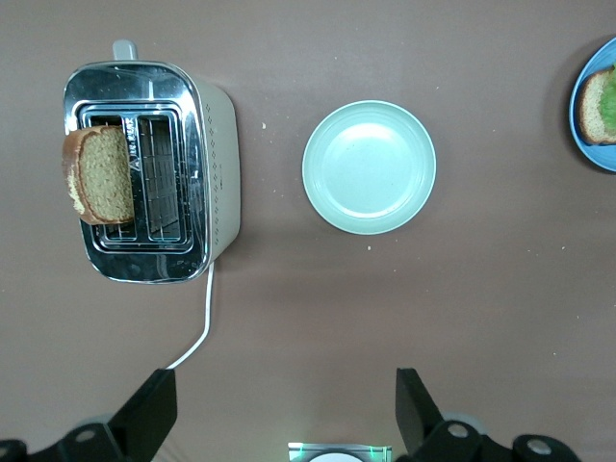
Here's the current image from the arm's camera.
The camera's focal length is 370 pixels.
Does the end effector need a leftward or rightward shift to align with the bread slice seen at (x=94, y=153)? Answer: Easy: left.
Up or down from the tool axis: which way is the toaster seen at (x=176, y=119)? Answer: Go up.
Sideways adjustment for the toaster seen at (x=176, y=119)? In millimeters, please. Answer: Something like 134 mm left.
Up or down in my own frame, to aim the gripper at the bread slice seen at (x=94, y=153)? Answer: It's up.
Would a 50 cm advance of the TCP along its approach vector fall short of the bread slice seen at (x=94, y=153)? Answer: no
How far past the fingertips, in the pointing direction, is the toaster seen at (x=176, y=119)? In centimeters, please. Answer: The toaster seen at (x=176, y=119) is 24.7 cm ahead.
